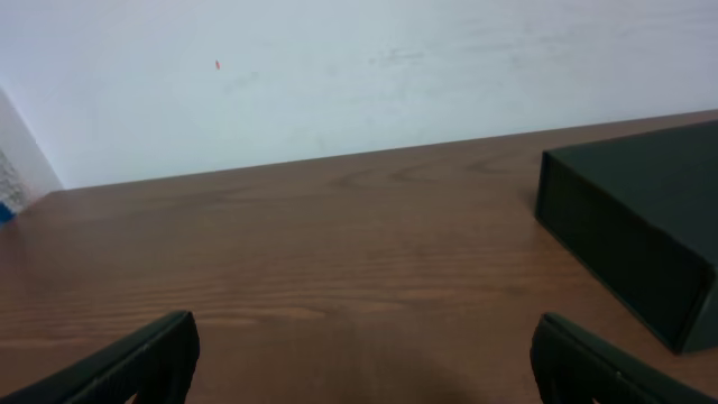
The pale wall @ [359, 67] lies at roughly 569 mm from the camera.
Compared with the container @ [635, 236], point [15, 139] is farther from the lens by 327 mm.
The actual distance between the container @ [635, 236] and the pale wall @ [359, 67] is close to 434 mm.
Judging by eye, point [672, 356] is 254 mm from the camera.
From the lens, point [478, 138] is about 627 mm away.
The straight-line distance between point [255, 308] and point [672, 356] is 331 mm.
Point [651, 69] sits 576 mm from the camera.
Seen from the camera, point [646, 222] lies at a depth of 256 mm.
